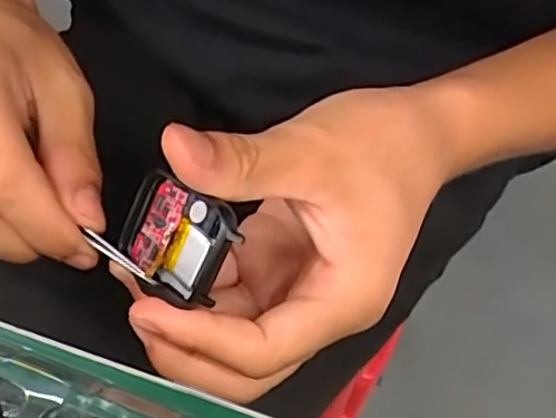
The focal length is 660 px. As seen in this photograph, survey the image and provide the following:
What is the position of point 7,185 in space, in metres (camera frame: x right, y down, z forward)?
(-0.086, -0.008, 0.202)

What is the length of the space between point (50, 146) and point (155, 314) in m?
0.073

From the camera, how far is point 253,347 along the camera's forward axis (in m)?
0.205

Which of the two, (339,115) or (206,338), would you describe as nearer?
(206,338)

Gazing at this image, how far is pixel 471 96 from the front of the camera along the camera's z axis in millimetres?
269

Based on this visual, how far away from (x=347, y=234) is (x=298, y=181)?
0.94 inches

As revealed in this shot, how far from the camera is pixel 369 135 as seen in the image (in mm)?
231

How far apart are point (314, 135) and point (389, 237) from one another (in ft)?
0.138

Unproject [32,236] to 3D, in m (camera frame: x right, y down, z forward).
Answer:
(-0.082, 0.009, 0.213)

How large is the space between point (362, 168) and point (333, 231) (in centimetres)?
2.3

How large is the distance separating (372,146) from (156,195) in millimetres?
74

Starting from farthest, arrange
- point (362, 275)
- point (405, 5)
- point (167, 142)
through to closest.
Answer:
1. point (405, 5)
2. point (362, 275)
3. point (167, 142)

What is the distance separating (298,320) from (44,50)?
0.136 metres

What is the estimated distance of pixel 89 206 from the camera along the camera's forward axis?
8.83 inches

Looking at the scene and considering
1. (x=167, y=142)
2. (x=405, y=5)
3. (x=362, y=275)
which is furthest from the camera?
(x=405, y=5)

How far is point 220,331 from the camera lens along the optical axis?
0.204 metres

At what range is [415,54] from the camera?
0.379 metres

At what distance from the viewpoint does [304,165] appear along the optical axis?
22.0 cm

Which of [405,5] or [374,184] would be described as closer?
[374,184]

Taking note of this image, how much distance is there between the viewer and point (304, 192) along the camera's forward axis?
0.222 metres

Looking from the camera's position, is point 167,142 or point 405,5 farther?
point 405,5

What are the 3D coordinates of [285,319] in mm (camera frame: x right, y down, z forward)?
(2, 36, 212)

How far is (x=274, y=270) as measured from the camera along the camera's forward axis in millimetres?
253
